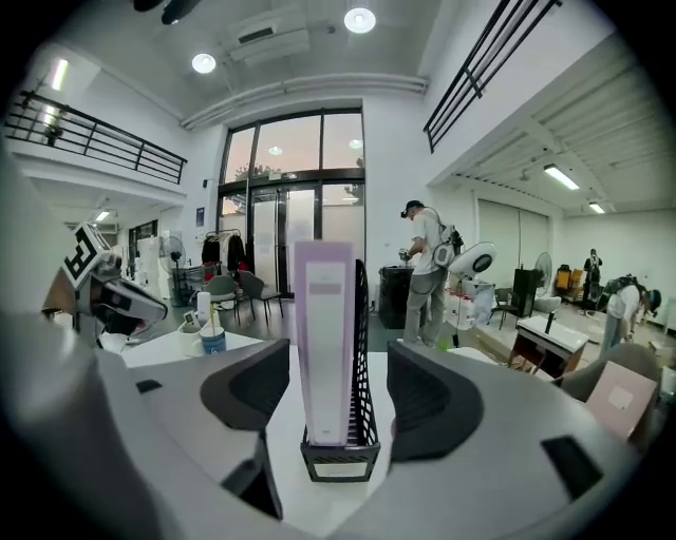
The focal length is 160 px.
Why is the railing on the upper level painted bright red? The railing on the upper level is actually black, not red.
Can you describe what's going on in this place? This is a bright, high-ceilinged room with white walls, tall windows and upper levels with railings. In front, a gripper is around a purple-edged, pale item standing in a black mesh holder on a white table. Behind it, a person in a white top and cap stands near the windows, another bends over on the right, and chairs, fans and assorted equipment fill the room.
Is the person seen at (x=427, y=269) out past 0.72 metres from the camera? yes
Please report the distance between the lens and the point at (x=236, y=189). 3.32 metres
Depth to the point at (x=265, y=259), please. 3.46 metres
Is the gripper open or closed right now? The gripper is open, with a clear gap between its two dark fingers.
